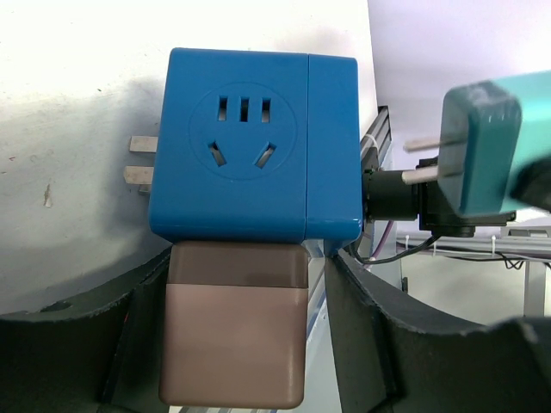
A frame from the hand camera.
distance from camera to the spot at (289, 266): 95 mm
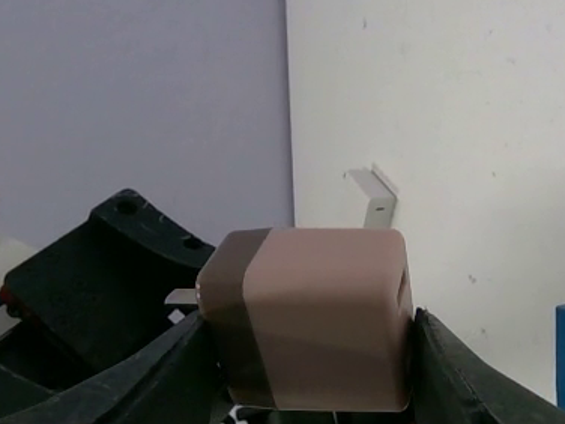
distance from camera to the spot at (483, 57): 419 mm
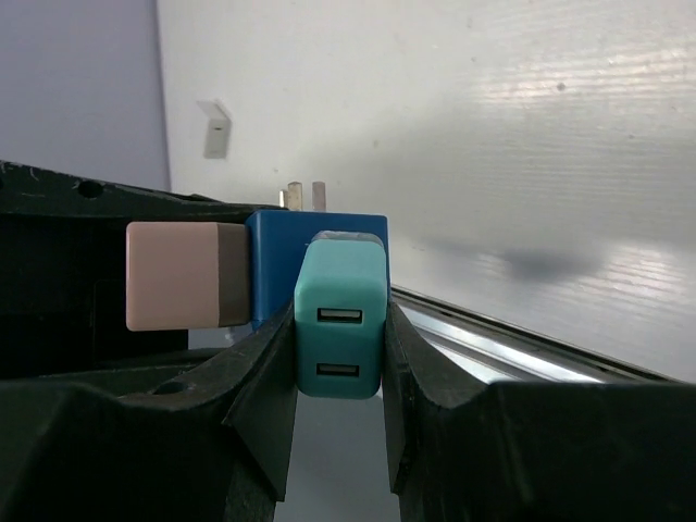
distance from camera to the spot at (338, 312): 120 mm
